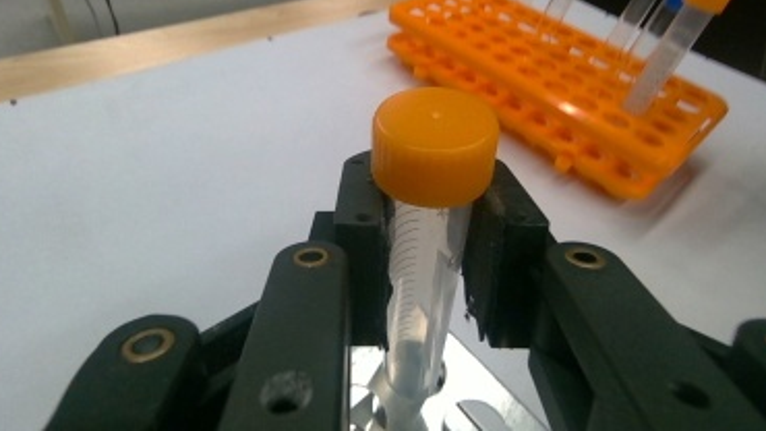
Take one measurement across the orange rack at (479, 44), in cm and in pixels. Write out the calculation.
Actual size: about 23.5 cm
Edge pixels: (390, 15), (686, 155)
Size in the image = sqrt((686 - 390)^2 + (155 - 15)^2) = 327 px
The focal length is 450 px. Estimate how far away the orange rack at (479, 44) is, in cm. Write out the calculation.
Distance from the camera = focal length * actual size / size in the image = 450 * 23.5 / 327 = 32.3 cm
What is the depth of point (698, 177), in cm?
33.5
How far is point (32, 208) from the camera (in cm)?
24.5
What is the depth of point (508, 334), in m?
0.084
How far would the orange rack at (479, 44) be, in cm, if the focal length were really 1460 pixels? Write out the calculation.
Distance from the camera = focal length * actual size / size in the image = 1460 * 23.5 / 327 = 104.9 cm
